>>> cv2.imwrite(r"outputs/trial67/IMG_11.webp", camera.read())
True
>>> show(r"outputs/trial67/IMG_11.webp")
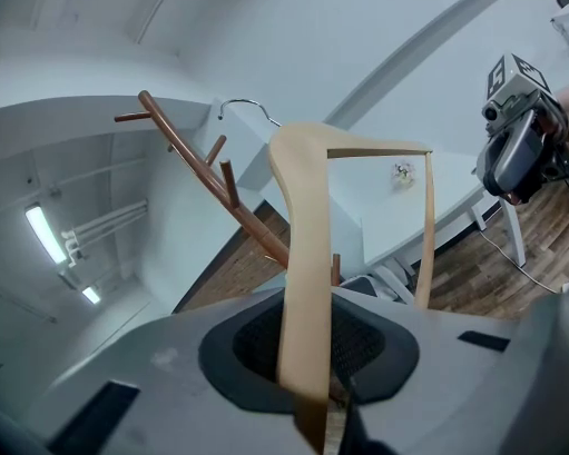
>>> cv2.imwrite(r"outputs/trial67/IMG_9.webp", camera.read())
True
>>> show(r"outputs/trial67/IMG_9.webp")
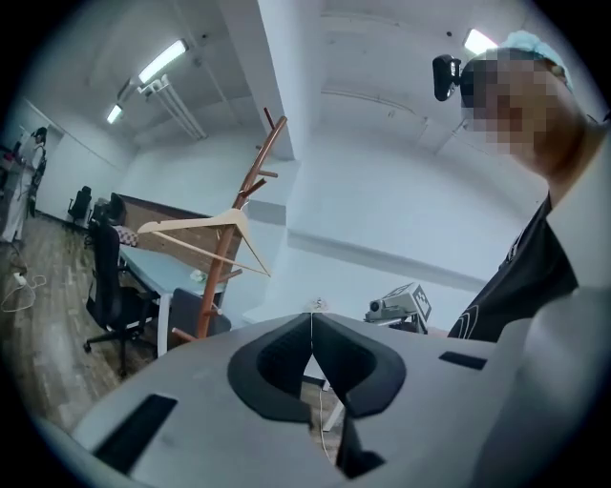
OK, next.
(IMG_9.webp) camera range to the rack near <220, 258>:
385 millimetres
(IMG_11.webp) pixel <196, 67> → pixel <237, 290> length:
2722 millimetres
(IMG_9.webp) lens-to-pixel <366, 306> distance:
1257 millimetres
